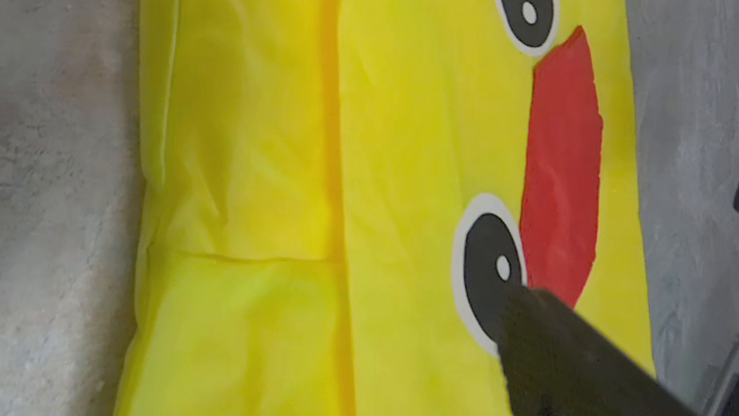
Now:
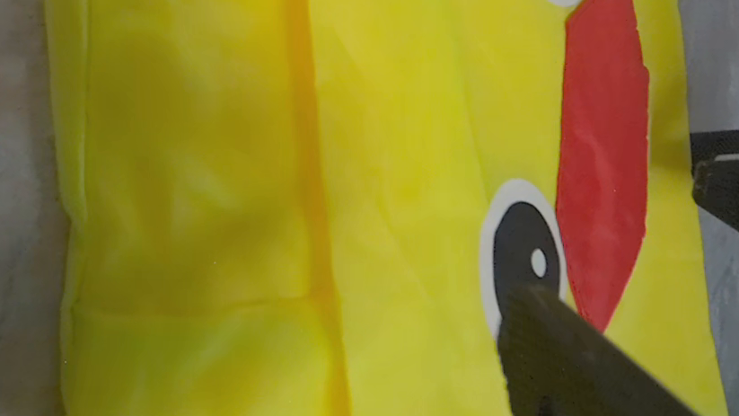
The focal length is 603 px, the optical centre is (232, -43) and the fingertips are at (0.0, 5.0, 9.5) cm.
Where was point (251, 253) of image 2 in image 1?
[285, 219]
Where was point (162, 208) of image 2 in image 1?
[223, 175]
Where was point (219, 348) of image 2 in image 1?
[257, 292]
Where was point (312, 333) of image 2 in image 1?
[327, 291]
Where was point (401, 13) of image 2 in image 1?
[403, 42]
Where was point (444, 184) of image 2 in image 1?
[431, 187]
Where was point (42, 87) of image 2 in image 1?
[132, 76]
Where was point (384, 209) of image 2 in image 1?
[387, 199]
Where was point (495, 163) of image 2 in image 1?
[471, 177]
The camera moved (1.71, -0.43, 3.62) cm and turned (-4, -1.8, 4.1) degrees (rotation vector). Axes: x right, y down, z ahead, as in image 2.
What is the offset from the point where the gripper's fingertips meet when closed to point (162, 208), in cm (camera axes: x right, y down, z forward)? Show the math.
Match in image 1: (223, 175)
Lens distortion: small
Without the rotation = (223, 175) rotated by (4, 1.8, -4.1) degrees = (256, 128)
Disparity in x = 256 - 162 = 94 px
Pixels from centre = 256 - 232 = 24 px
Depth = (focal length * move right - pixels from centre * move ahead) / disparity = (603 * 1.71 - 24 * 3.62) / 94 = (1031.13 - 86.88) / 94 = 944.25 / 94 = 10.0 cm
Right of the camera ≈ -1.1 cm
Down from the camera ≈ 3.9 cm
From the fingertips = (right, down, depth) - fingertips = (-1.1, 3.9, 10.0) - (0.0, 5.0, 9.5) = (-1.1, -1.1, 0.5) cm
Is that point where the fingertips would close? maybe
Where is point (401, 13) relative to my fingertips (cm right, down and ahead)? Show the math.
Match in image 1: (403, 42)
Lens distortion: small
Without the rotation = (403, 42) rotated by (4, 1.8, -4.1) degrees = (427, -13)
Disparity in x = 427 - 401 = 26 px
Pixels from centre = 427 - 232 = 195 px
Depth = (focal length * move right - pixels from centre * move ahead) / disparity = (603 * 1.71 - 195 * 3.62) / 26 = (1031.13 - 705.9) / 26 = 325.23 / 26 = 12.5 cm
Right of the camera = (x - centre x) * depth / focal length = (401 - 232) * 12.5 / 603 = 3.5 cm
Down from the camera = (y - centre y) * depth / focal length = (13 - (-43)) * 12.5 / 603 = 1.2 cm
From the fingertips = (right, down, depth) - fingertips = (3.5, 1.2, 12.5) - (0.0, 5.0, 9.5) = (3.5, -3.8, 3.0) cm
Is that point where the fingertips would close? no
